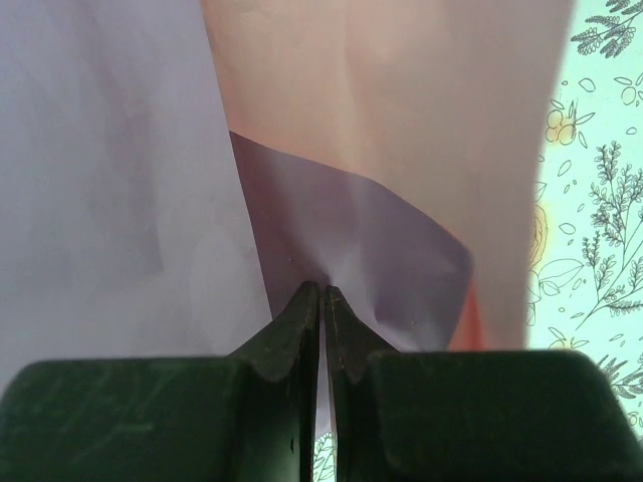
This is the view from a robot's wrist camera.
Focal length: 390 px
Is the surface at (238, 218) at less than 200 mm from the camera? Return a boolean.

True

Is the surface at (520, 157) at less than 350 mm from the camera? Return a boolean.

True

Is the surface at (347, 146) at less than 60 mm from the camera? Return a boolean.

False

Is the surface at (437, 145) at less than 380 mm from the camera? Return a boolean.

True

